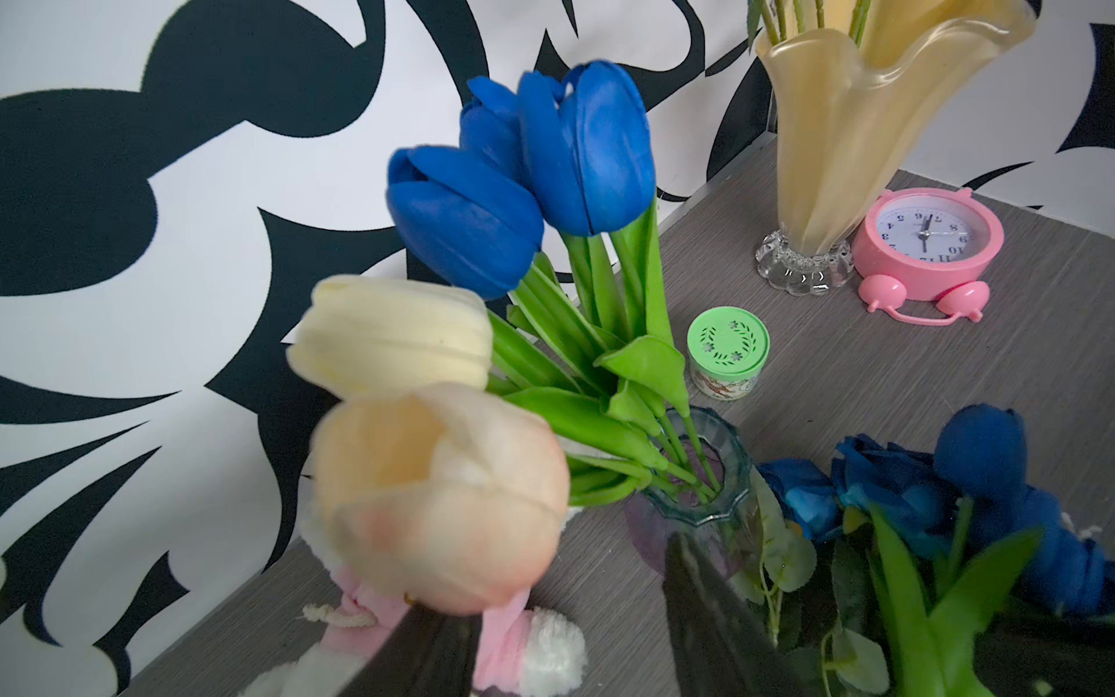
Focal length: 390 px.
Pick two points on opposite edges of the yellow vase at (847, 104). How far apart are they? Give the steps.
Real size ≈ 13.7 cm
Opposite edges: (759, 37), (908, 150)
Size in pixels = √((908 - 759)² + (150 - 37)²) = 187 px
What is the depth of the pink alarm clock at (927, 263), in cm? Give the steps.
Real size ≈ 13.3 cm
Opposite edges: (927, 188), (927, 325)
Size in pixels = 325 - 188 = 137 px
Distance from the camera = focal length × real size / size in pixels = 390 × 13.3 / 137 = 37.9 cm
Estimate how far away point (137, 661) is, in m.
0.357
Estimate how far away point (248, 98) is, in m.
0.227
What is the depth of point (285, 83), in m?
0.233
